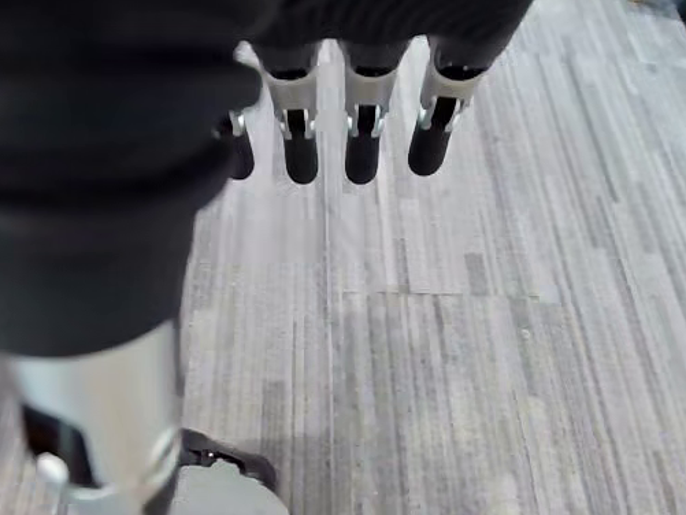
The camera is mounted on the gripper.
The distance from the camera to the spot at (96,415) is 7 cm.
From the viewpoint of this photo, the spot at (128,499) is 9 cm away.
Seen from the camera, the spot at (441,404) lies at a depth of 52 cm.
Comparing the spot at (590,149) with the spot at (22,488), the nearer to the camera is the spot at (22,488).
